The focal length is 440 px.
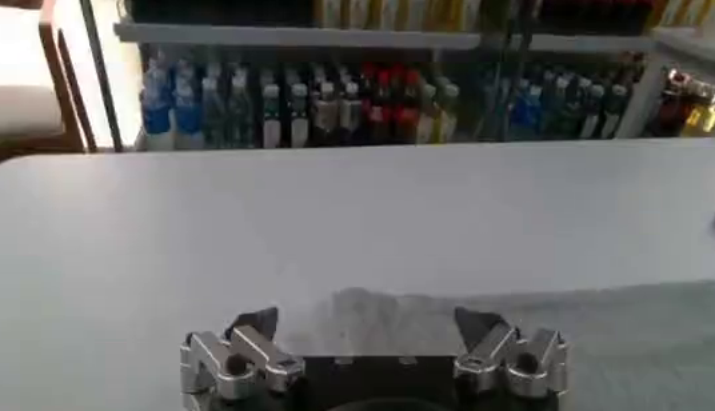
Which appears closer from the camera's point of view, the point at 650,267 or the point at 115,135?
the point at 650,267

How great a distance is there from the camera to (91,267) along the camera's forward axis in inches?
10.07

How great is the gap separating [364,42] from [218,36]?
1.158ft

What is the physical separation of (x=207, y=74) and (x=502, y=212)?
100.4 cm

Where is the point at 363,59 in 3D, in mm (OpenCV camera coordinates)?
(16, -422, 1277)

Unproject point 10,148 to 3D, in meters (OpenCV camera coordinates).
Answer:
(-0.830, -0.135, 1.013)

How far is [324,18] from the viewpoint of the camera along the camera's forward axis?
1055mm

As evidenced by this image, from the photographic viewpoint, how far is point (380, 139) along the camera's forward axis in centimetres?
125.5

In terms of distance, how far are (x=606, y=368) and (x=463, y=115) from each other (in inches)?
44.61

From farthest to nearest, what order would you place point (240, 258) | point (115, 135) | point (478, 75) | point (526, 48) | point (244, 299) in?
point (478, 75) → point (526, 48) → point (115, 135) → point (240, 258) → point (244, 299)

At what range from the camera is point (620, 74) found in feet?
4.723

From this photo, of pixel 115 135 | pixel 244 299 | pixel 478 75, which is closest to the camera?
pixel 244 299

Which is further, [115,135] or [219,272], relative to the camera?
[115,135]

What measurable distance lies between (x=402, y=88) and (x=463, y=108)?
21.1cm

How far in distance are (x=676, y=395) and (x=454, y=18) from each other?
1080 millimetres

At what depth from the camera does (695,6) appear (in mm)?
1288

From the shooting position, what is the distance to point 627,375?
0.756ft

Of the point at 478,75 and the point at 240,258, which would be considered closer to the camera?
the point at 240,258

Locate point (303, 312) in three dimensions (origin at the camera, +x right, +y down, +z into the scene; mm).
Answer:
(-30, 60, 244)

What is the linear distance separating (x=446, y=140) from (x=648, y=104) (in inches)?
20.81

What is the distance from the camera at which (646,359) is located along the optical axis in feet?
0.788

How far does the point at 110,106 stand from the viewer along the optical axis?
943 mm

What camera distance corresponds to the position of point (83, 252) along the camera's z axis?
0.265m
